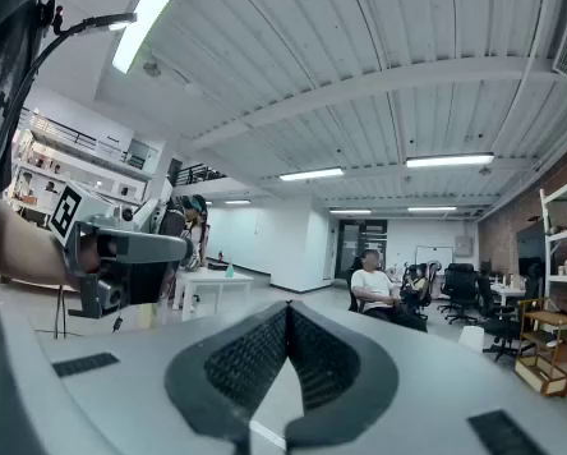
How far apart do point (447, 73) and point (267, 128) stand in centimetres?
242.0

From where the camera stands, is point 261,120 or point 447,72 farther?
point 261,120

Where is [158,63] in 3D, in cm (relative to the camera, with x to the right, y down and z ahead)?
(-149.1, -185.5, 154.3)

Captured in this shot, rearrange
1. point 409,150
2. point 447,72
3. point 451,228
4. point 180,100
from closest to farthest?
point 447,72, point 180,100, point 409,150, point 451,228

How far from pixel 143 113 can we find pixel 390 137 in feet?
13.104

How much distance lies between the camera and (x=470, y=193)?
3451 millimetres

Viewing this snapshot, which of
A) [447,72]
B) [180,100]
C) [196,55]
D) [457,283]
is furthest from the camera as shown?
[457,283]

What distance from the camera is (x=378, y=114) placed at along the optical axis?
1.982m

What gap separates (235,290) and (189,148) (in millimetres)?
3268

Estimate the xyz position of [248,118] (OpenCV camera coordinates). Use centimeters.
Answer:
(-50.9, -152.0, 241.4)

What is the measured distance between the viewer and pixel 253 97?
2.096 meters

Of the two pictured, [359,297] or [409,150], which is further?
[409,150]

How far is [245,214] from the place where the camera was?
6566 millimetres

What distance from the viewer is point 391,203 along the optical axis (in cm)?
484.2

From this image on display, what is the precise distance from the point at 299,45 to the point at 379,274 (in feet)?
8.879

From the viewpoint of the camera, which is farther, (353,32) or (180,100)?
(180,100)

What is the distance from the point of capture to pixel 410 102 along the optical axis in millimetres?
1655

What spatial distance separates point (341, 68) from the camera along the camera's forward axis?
1.474 meters

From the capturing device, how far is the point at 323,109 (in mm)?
2119

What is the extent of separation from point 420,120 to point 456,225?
4742 mm

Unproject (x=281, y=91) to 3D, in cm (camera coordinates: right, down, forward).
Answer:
(-3.8, -159.4, 192.8)

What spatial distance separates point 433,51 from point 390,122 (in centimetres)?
110.0

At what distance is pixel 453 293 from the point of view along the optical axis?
3.040m
